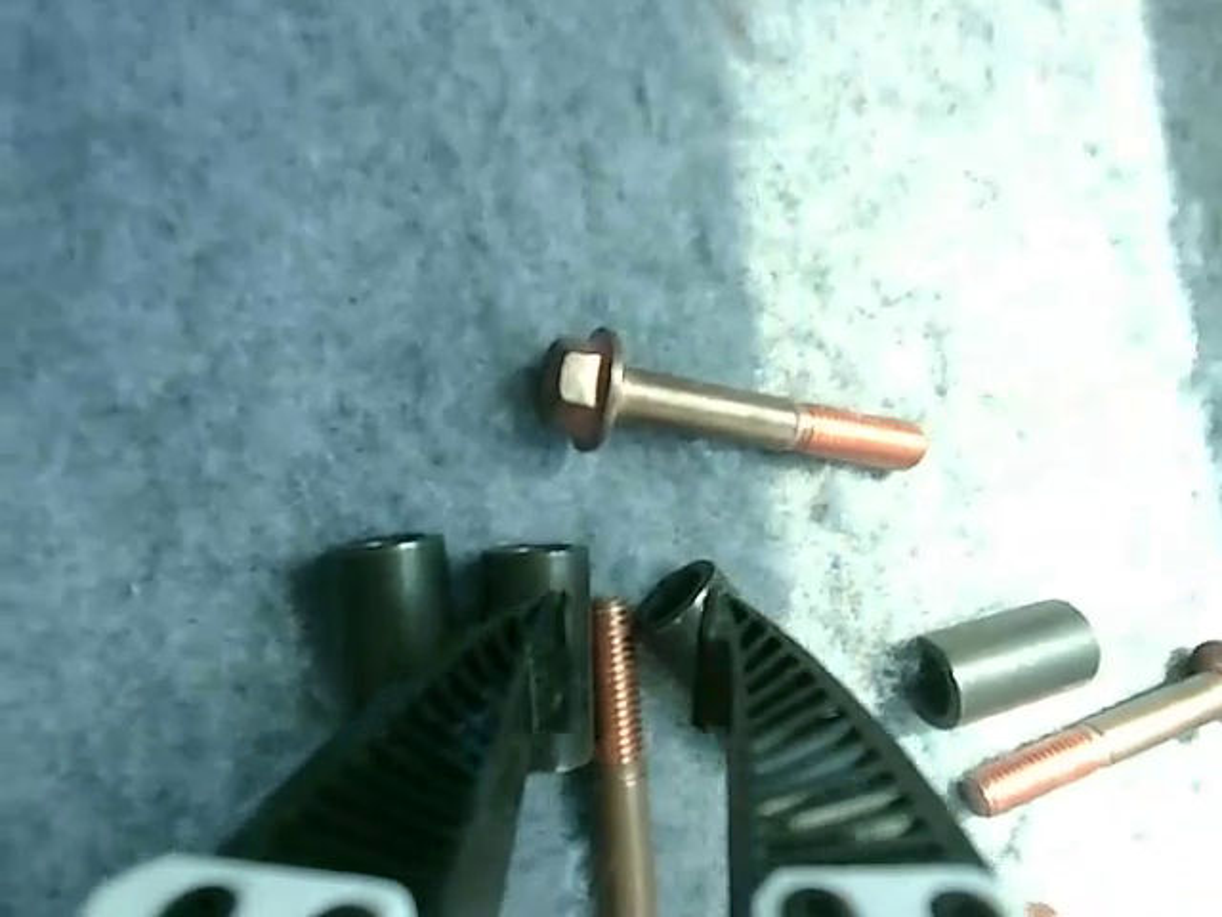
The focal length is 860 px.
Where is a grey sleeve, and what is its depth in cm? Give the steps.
Location: (1003, 660)
Edge pixels: (907, 692), (1092, 630)
Span in the image = √((1092 - 907)² + (692 - 630)²) = 195 px
Real span ≈ 3.6 cm
Distance from the camera = focal length · real span / span in the image = 860 · 3.6 / 195 = 15.9 cm
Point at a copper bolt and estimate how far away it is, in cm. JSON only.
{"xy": [611, 755], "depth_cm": 14.2}
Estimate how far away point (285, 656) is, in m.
0.133
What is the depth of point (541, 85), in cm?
14.7
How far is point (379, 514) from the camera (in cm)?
13.8
